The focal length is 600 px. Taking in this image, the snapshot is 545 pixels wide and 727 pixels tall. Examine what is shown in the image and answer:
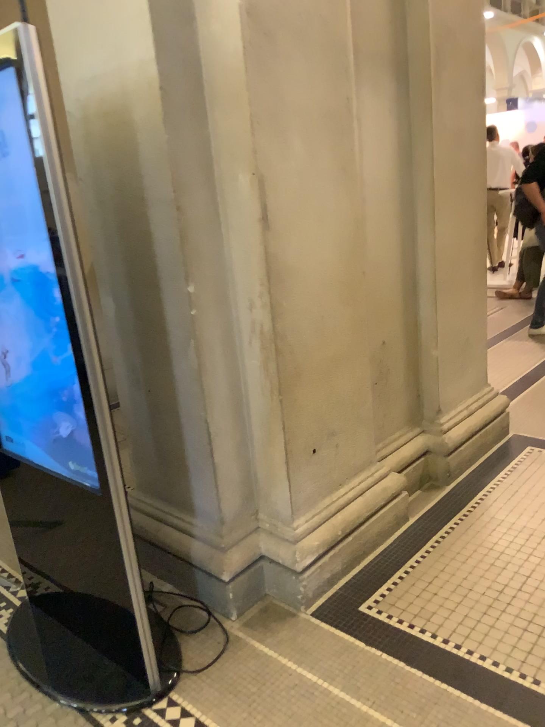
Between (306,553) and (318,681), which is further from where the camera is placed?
(306,553)

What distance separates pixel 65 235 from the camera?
1.45 meters

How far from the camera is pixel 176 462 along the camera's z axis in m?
2.21

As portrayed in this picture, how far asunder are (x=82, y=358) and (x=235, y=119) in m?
0.85

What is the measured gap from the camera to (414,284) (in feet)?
9.09

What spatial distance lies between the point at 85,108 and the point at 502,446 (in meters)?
2.52

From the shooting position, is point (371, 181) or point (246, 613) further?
point (371, 181)

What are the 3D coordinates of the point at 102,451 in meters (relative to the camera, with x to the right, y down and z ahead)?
(-0.45, 0.24, 1.60)

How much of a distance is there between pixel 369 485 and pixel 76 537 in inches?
53.6

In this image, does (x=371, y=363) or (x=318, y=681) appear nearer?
(x=318, y=681)

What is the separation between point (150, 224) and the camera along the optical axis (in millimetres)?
1915

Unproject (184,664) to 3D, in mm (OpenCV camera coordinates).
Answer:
(-281, 956, 1897)

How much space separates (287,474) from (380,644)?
2.02 feet

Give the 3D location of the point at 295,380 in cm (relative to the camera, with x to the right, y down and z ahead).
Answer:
(7, 7, 207)

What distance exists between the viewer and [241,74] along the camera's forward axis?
174 cm

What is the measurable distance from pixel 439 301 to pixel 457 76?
1.00m

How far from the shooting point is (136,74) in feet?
5.87

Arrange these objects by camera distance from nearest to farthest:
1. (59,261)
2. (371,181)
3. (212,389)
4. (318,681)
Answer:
(59,261) < (318,681) < (212,389) < (371,181)

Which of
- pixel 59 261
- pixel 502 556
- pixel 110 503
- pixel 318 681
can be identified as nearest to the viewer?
pixel 59 261

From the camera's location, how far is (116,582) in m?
2.37

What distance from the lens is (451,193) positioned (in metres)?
2.74

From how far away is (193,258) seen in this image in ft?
6.30

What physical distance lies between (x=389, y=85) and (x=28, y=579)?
8.22 feet
